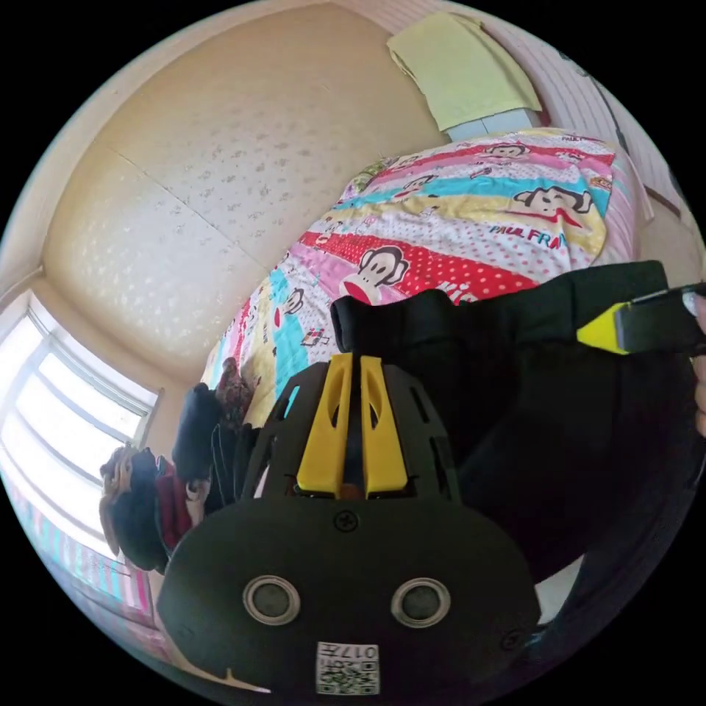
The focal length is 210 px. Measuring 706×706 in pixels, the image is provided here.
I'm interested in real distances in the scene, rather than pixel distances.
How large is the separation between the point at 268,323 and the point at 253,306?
0.58 m

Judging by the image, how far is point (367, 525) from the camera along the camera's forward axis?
0.148 feet

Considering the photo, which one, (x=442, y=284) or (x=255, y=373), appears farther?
(x=255, y=373)

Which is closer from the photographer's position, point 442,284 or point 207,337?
point 442,284

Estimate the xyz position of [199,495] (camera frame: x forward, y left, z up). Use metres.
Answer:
(0.410, 0.437, -0.380)

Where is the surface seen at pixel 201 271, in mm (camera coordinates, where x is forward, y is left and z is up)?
(1285, 1211, 698)

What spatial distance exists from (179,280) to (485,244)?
6.370 ft

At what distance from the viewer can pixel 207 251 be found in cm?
122.6

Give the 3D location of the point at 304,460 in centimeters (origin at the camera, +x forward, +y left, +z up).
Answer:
(6.7, 1.8, -3.5)

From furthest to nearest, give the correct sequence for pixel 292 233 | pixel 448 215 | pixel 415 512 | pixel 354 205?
pixel 292 233 → pixel 354 205 → pixel 448 215 → pixel 415 512

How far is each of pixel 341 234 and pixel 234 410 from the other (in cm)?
81.9

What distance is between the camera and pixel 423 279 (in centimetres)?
34.2

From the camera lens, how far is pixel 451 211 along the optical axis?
1.310 ft

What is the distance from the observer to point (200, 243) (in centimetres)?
116.7

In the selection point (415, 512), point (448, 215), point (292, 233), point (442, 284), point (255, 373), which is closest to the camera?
point (415, 512)

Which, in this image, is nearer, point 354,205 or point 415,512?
point 415,512

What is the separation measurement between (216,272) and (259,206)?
2.003 ft

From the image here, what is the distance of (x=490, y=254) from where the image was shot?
10.25 inches

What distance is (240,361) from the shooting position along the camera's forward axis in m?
0.78

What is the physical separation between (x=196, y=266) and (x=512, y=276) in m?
1.88

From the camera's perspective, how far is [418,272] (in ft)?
1.19

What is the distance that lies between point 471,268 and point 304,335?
0.43 m

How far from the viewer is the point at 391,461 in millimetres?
68
